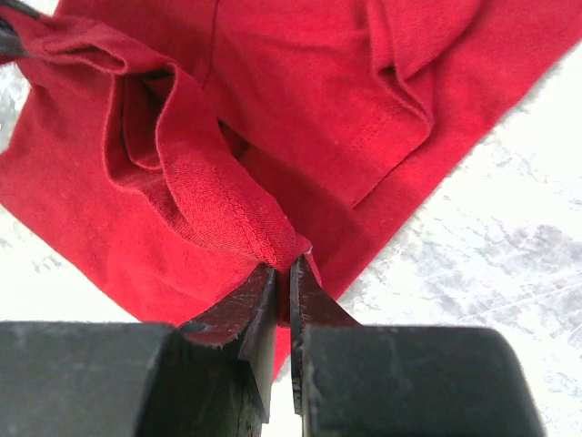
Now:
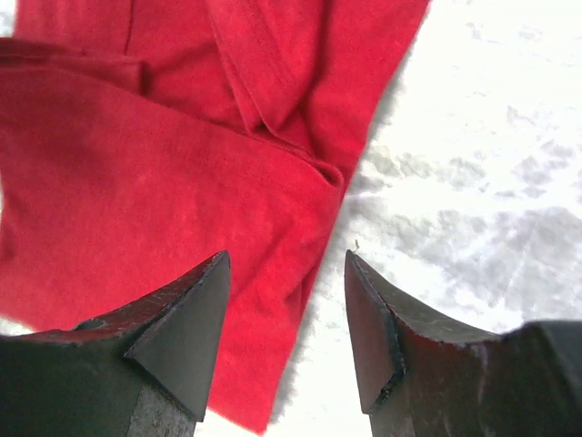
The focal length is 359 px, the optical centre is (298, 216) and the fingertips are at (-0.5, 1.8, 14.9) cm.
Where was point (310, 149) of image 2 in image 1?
[431, 112]
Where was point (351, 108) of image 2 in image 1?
[499, 83]
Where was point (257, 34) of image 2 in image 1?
out of view
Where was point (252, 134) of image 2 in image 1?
[374, 76]
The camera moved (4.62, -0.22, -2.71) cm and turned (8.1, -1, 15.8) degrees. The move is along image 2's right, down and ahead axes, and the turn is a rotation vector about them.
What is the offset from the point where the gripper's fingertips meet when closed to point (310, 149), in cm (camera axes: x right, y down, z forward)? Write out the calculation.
Match in image 1: (431, 112)
Lens distortion: small
With the camera's turn undone = (431, 112) rotated by (-8.1, 1, -15.8) degrees = (408, 132)
Disparity in x = 408 − 310 = 98 px
Pixels from centre = 408 − 298 = 110 px
Depth = (focal length × move right − pixels from centre × move ahead) / disparity = (359 × 4.62 − 110 × (-2.71)) / 98 = (1658.58 − (-298.1)) / 98 = 1956.68 / 98 = 20.0 cm
Right of the camera = (x − centre x) × depth / focal length = (310 − 298) × 20.0 / 359 = 0.7 cm
Down from the camera = (y − centre y) × depth / focal length = (149 − 216) × 20.0 / 359 = -3.7 cm
Offset = (right, down, depth) − fingertips = (0.7, -3.7, 20.0) − (-0.5, 1.8, 14.9) = (1.2, -5.5, 5.1) cm
If I closed now, would that point be between the fingertips? no
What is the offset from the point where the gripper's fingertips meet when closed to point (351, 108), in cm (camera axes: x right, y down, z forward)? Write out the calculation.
Match in image 1: (499, 83)
Lens distortion: small
With the camera's turn undone = (499, 83) rotated by (-8.1, 1, -15.8) degrees = (461, 89)
Disparity in x = 461 − 351 = 110 px
Pixels from centre = 461 − 298 = 163 px
Depth = (focal length × move right − pixels from centre × move ahead) / disparity = (359 × 4.62 − 163 × (-2.71)) / 110 = (1658.58 − (-441.73)) / 110 = 2100.31 / 110 = 19.1 cm
Right of the camera = (x − centre x) × depth / focal length = (351 − 298) × 19.1 / 359 = 2.8 cm
Down from the camera = (y − centre y) × depth / focal length = (108 − 216) × 19.1 / 359 = -5.7 cm
Offset = (right, down, depth) − fingertips = (2.8, -5.7, 19.1) − (-0.5, 1.8, 14.9) = (3.3, -7.5, 4.2) cm
If I closed now, would that point be between the fingertips? no
